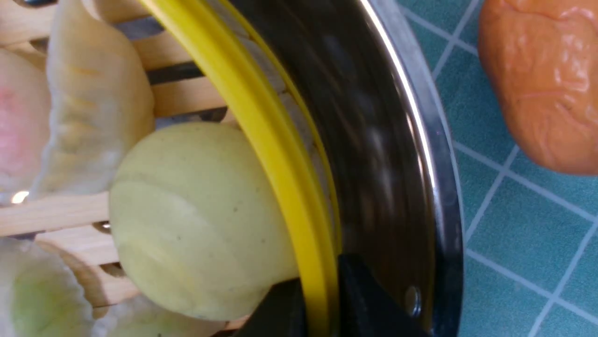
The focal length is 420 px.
Prompt: From this vantage point, how far off is the spot at pixel (453, 186)?
Response: Close to 11.4 centimeters.

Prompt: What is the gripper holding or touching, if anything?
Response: The gripper appears to be holding the curved yellow strip.

Prompt: What's the depth of the pale green bun at (196, 220) in this frame?
Response: 9.5 centimeters, roughly.

Prompt: Tell me the distance from the viewpoint to the spot at pixel (423, 132).
Response: 11.1 centimeters.

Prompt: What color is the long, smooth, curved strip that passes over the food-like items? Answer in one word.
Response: Yellow

Prompt: Can you tell how far the spot at pixel (141, 189) is from the camera?
Response: Its depth is about 9.9 centimeters.

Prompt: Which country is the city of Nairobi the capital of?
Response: Nairobi is the capital of Kenya.

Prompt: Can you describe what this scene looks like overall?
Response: A round, dark container with a shiny rim holds several pale, food-like items resting on wooden slats, and a curved yellow strip runs across the view. Outside the container, a wrinkled orange-brown item sits on a teal surface with a pale grid pattern. Dark gripper fingers are visible at the bottom edge.

